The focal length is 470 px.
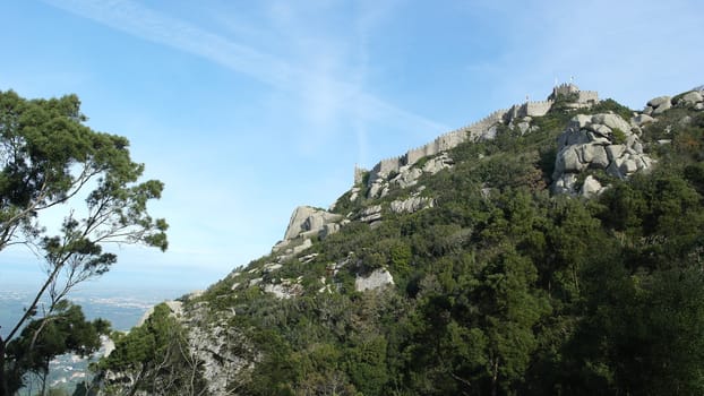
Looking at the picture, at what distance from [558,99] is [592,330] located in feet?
206

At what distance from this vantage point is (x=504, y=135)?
64.6 m

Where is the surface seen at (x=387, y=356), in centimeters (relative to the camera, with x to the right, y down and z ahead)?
(216, 962, 2866)

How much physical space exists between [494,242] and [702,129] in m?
19.8

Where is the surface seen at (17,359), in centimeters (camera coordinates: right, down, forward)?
(-846, 408, 1198)

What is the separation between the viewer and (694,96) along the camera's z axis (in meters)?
45.1

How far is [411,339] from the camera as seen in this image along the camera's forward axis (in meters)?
22.8

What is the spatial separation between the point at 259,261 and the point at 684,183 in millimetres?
53870

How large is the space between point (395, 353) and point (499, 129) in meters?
47.1

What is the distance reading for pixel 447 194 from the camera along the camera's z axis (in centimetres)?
5306

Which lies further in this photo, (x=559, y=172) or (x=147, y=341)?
(x=559, y=172)

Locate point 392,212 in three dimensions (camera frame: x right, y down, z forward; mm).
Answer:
(4933, 1737, 58188)

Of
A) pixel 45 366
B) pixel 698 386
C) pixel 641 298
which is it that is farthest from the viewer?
pixel 45 366

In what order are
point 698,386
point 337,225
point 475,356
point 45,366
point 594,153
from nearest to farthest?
1. point 698,386
2. point 45,366
3. point 475,356
4. point 594,153
5. point 337,225

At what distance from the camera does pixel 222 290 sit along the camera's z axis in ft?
181

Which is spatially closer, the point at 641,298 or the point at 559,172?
the point at 641,298

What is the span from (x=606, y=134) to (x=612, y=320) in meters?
32.8

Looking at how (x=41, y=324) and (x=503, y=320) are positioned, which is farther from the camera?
(x=503, y=320)

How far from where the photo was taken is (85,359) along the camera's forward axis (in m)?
14.2

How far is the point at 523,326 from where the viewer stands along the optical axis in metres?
16.9

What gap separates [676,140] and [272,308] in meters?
36.2

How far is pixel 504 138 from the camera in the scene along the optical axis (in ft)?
209

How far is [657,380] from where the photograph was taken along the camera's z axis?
10234mm
